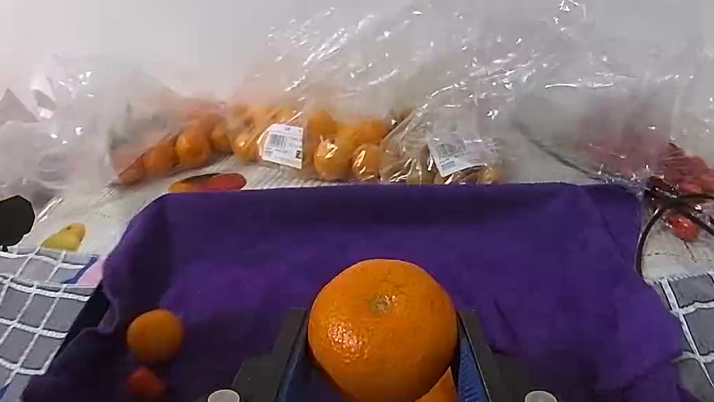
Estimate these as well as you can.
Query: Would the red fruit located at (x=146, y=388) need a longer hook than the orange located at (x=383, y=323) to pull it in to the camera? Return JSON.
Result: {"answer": "yes"}
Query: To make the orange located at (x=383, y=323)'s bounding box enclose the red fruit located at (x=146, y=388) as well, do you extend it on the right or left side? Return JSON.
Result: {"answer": "left"}
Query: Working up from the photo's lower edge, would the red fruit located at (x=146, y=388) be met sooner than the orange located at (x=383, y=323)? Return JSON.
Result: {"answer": "yes"}
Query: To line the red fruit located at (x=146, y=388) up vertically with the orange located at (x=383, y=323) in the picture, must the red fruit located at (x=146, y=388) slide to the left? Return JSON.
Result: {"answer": "no"}
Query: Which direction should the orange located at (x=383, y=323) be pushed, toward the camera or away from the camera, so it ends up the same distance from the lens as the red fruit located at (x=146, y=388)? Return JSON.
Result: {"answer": "away from the camera"}
